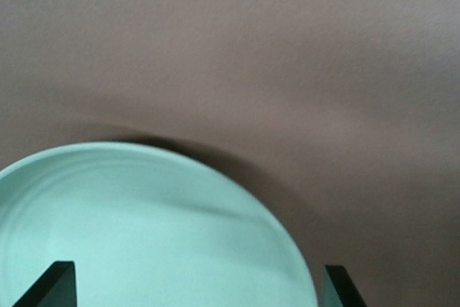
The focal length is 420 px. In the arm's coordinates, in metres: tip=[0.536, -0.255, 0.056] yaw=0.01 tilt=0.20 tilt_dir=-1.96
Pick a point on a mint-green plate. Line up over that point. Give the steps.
Mint-green plate: pixel (201, 245)
Where the gripper would land: (214, 221)
Gap right in the picture ≈ -0.007 m
Gap up in the picture ≈ -0.016 m
Picture right, in the arm's axes = (cos(yaw), sin(yaw)) = (cos(0.01), sin(0.01)) = (1.000, 0.010)
Picture up, in the arm's axes = (-sin(yaw), cos(yaw)) = (-0.010, 1.000)
Move = gap right × picture right + gap up × picture up = -0.007 × (1.000, 0.010) + (-0.016) × (-0.010, 1.000) = (-0.007, -0.016) m
New position = tip + move = (0.536, -0.255) + (-0.007, -0.016) = (0.529, -0.271) m
Length of the move = √((-0.007)² + (-0.016)²) = 0.017 m
Lined up before the move (within 0.02 m)? 0.017 < 0.02, so yes
